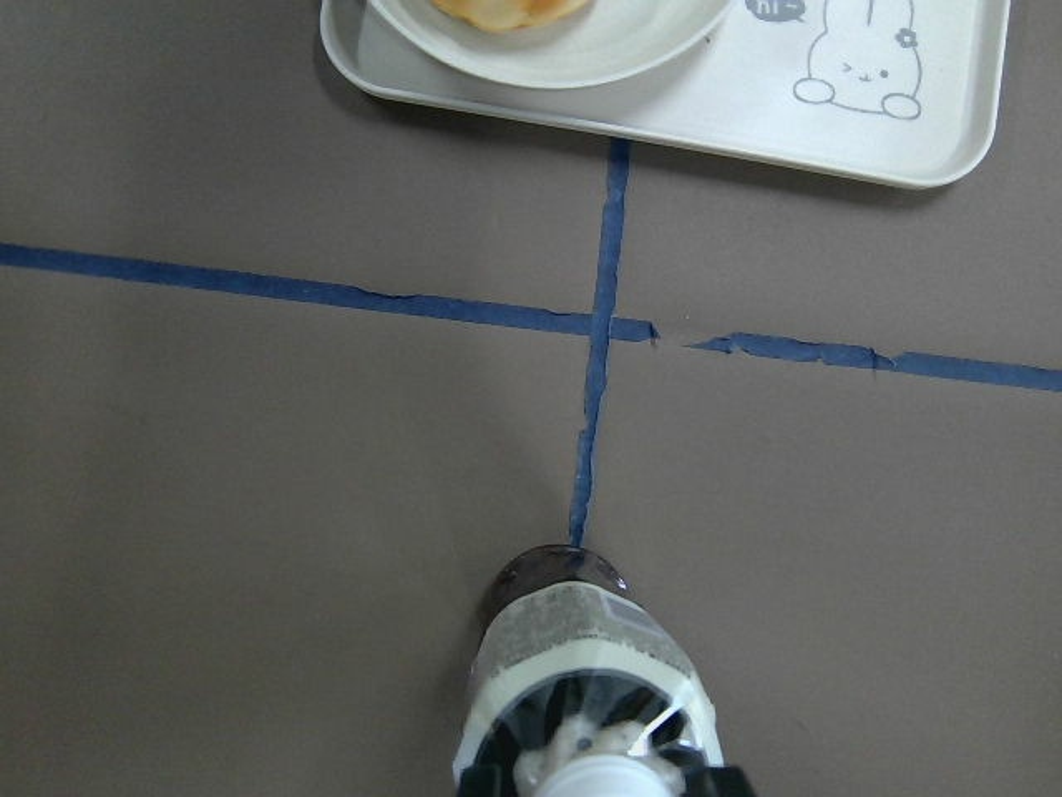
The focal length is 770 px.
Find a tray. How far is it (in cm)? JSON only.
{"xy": [769, 92], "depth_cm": 35.7}
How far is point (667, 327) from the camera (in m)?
0.351
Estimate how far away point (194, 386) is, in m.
0.346
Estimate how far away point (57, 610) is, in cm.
33.8
